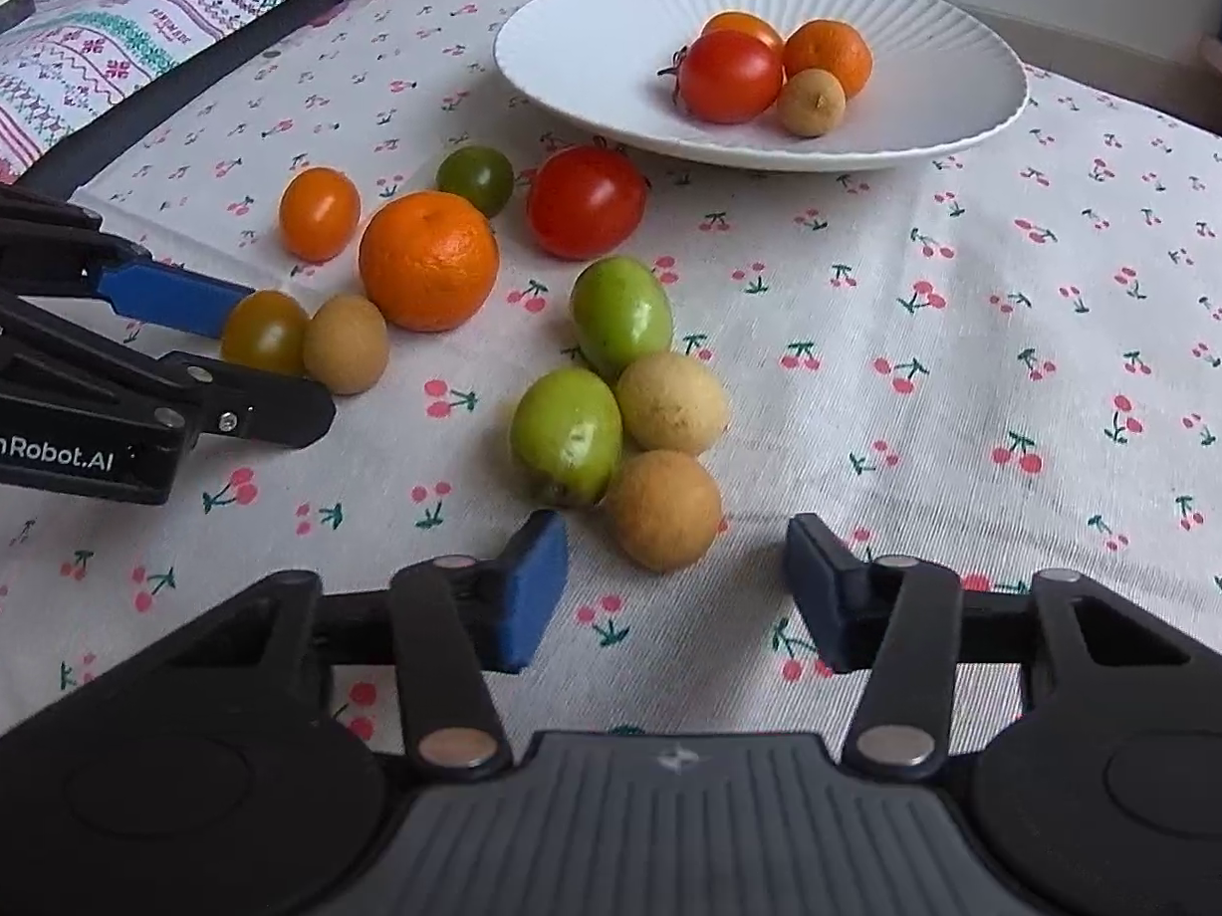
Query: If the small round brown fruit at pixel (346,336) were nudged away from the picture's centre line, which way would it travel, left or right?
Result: Left.
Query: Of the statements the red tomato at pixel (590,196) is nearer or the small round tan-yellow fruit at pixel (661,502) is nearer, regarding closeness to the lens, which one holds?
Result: The small round tan-yellow fruit is nearer.
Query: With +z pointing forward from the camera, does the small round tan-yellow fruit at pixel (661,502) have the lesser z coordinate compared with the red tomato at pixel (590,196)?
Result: Yes.
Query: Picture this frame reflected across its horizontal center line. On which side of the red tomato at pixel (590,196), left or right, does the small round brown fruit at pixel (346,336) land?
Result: Left.
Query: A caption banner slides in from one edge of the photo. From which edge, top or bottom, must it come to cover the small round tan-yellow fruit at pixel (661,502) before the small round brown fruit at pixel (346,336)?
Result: Bottom.
